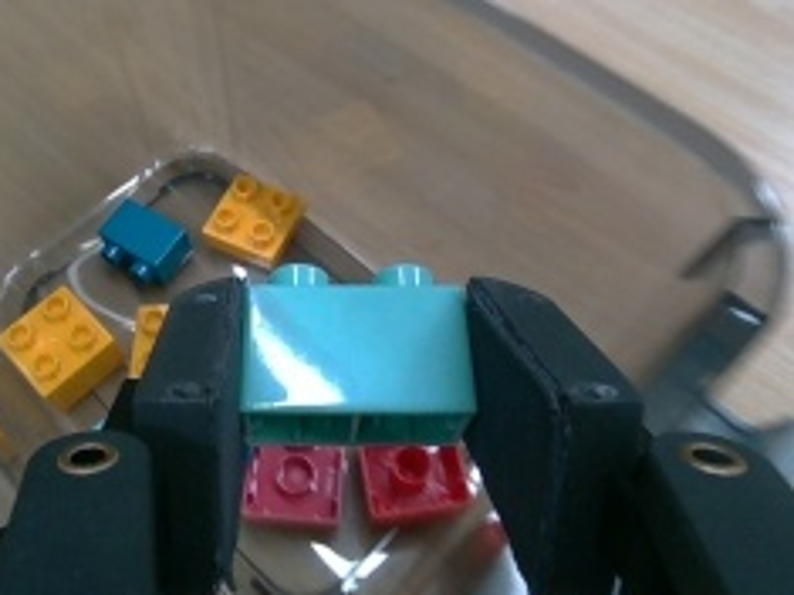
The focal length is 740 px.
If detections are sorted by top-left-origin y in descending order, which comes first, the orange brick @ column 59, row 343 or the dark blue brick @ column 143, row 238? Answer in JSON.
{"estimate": "the orange brick"}
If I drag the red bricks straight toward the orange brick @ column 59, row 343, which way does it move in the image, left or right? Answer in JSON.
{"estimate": "left"}
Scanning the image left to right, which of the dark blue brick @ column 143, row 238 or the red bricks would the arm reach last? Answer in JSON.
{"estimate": "the red bricks"}
